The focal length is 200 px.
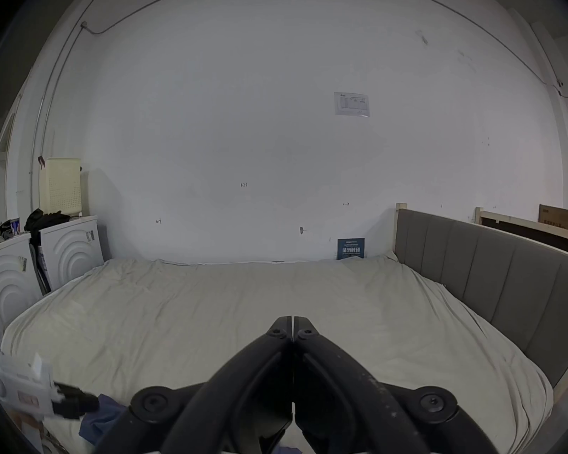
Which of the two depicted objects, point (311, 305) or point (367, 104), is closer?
point (311, 305)

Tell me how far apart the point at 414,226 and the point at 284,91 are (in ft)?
3.589

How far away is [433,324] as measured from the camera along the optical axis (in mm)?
450

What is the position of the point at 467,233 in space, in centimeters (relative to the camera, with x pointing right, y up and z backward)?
(63.2, -1.9, -50.1)

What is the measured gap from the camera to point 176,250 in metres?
1.270

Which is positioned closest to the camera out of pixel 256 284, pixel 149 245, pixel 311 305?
pixel 311 305

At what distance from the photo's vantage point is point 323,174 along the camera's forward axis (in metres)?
1.152

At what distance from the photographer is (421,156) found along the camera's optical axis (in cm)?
109.3

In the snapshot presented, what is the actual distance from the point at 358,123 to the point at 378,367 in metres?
1.241

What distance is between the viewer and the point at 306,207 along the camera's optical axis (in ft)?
3.902

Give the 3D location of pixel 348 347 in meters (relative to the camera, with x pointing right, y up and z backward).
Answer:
(0.168, -0.321, -0.452)

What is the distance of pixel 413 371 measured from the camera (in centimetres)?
32.5

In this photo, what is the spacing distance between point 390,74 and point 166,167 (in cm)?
166.7

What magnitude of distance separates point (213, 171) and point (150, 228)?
640 millimetres

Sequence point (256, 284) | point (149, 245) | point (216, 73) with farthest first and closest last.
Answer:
point (149, 245) > point (216, 73) > point (256, 284)

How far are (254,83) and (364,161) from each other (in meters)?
0.857

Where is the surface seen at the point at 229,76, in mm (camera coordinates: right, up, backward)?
(-376, 986, -1058)

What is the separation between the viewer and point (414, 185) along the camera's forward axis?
1.130 metres

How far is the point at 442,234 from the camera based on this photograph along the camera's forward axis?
0.648 meters

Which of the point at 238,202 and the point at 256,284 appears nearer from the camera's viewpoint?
the point at 256,284

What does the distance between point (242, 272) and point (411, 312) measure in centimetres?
80.1

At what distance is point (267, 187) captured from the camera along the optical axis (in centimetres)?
117.9

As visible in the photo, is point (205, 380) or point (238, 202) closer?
point (205, 380)
